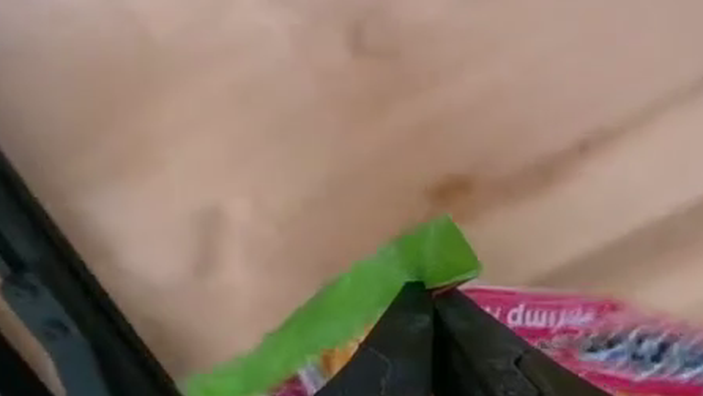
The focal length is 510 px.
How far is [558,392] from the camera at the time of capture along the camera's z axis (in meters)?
0.058

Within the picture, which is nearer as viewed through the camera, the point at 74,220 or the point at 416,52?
the point at 416,52

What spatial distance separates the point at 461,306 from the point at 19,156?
0.201 m

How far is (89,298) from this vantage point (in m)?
0.218

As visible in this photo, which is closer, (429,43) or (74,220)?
(429,43)

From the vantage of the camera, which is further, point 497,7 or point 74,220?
point 74,220

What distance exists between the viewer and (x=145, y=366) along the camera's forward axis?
0.228 m

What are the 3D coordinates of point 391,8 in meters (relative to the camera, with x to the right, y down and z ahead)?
(0.015, -0.071, 0.194)

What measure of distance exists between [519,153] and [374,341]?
0.152 m

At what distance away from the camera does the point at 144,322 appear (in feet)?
0.757

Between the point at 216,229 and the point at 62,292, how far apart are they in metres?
0.066

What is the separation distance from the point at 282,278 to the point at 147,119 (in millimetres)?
85

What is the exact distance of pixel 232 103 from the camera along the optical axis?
0.205 meters

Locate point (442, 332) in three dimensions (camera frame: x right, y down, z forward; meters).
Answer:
(0.015, 0.022, 0.082)

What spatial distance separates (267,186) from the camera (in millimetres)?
213

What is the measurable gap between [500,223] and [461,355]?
5.96 inches

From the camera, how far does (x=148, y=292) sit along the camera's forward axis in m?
0.227

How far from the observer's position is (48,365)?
0.226 meters

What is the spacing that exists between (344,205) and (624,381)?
15.2 cm

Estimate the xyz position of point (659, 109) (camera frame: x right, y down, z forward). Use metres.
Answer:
(0.125, -0.036, 0.200)

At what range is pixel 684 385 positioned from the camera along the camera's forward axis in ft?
0.743
